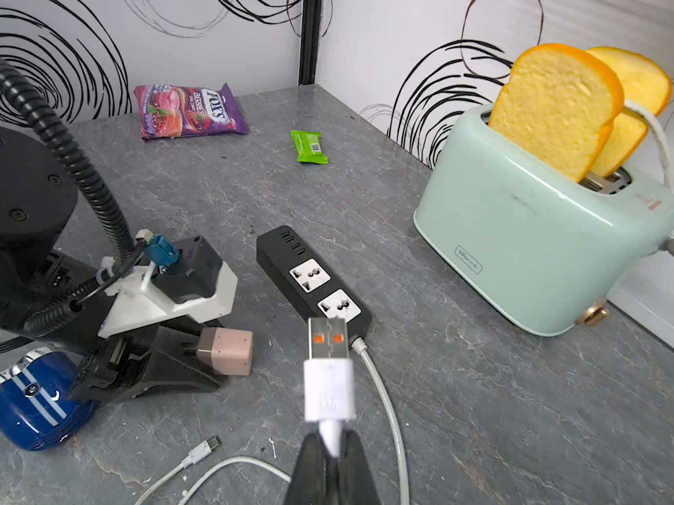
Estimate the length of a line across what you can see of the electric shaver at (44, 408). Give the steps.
True span ~ 6.8 cm
Edge pixels: (14, 365), (66, 438)
Apparent span = sqrt((66 - 14)**2 + (438 - 365)**2) = 90 px
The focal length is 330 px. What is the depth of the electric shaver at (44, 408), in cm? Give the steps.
Distance from the camera = focal length * true span / apparent span = 330 * 6.8 / 90 = 24.9 cm
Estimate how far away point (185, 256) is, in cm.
20.0
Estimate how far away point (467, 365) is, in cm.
35.3
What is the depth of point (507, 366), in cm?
35.9
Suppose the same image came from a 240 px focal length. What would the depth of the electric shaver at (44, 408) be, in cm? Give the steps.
Distance from the camera = focal length * true span / apparent span = 240 * 6.8 / 90 = 18.1 cm
